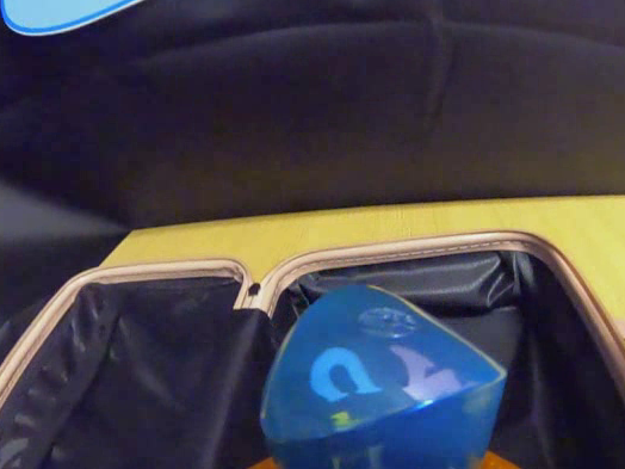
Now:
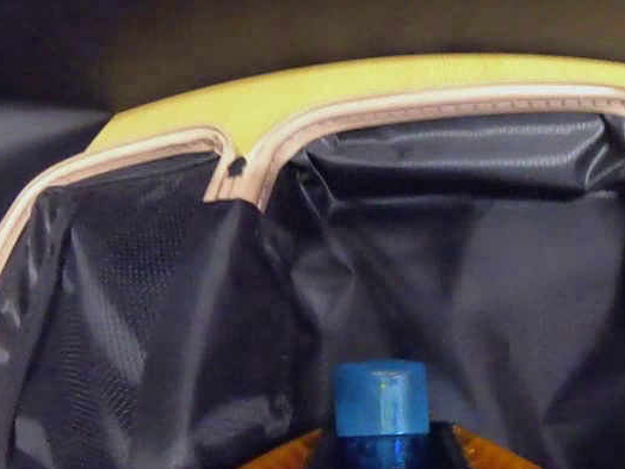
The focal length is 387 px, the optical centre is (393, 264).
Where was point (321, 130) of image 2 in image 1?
[309, 269]
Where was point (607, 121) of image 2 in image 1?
[502, 255]
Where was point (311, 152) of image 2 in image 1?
[302, 283]
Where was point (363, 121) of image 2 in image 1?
[337, 264]
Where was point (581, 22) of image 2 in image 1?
[507, 169]
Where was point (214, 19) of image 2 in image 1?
[227, 164]
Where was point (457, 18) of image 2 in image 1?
[411, 175]
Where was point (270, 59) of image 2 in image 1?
[267, 201]
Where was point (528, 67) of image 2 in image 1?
[467, 211]
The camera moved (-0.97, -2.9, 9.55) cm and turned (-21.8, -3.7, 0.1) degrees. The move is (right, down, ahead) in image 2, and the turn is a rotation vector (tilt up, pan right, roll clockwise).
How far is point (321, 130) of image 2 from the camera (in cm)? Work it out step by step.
Match in image 1: (309, 269)
Lens distortion: too large to triangulate
Estimated depth: about 19.2 cm
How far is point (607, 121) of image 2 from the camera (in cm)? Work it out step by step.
Match in image 1: (502, 255)
Lens distortion: too large to triangulate
Estimated depth: about 16.9 cm
